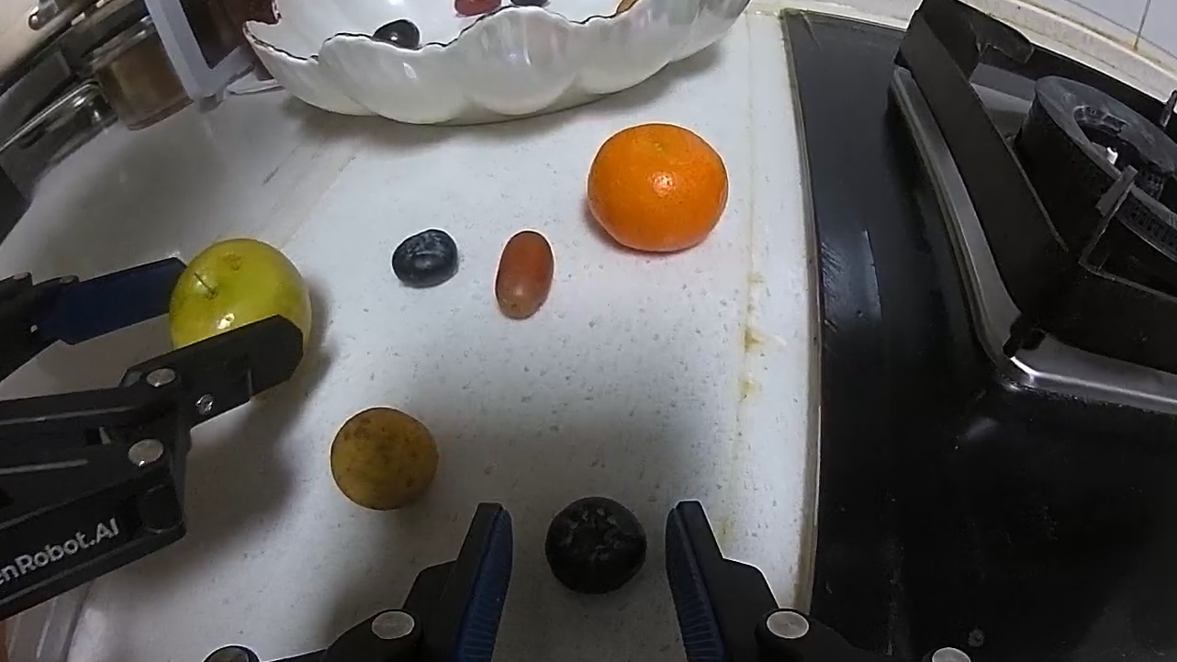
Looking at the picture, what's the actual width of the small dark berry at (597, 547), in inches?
0.9 inches
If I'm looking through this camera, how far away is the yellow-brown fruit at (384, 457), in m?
0.127 metres
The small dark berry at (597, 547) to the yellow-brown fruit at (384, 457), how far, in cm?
5.4 centimetres
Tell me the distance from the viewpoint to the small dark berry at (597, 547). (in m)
0.120 metres
